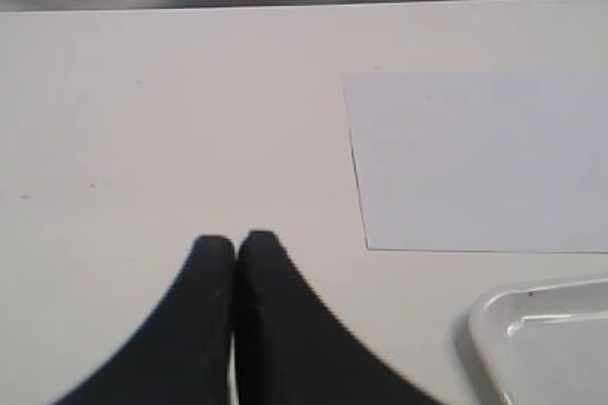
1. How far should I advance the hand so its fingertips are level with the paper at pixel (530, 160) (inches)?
13.7
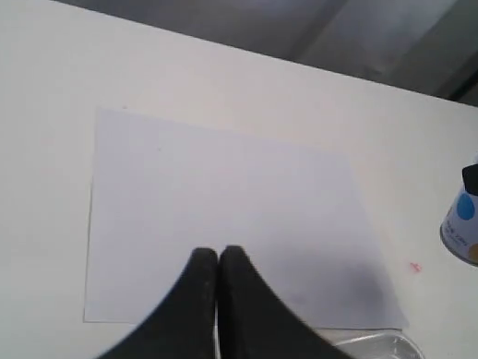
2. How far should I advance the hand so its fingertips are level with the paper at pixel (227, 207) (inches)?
13.0
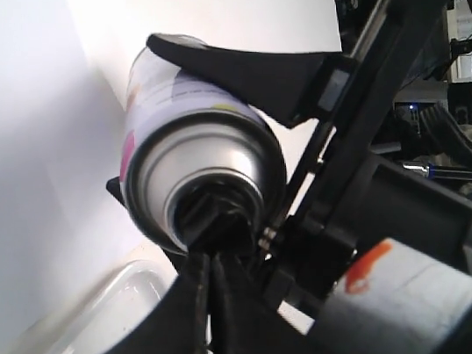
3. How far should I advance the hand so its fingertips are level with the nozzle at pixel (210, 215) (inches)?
0.3
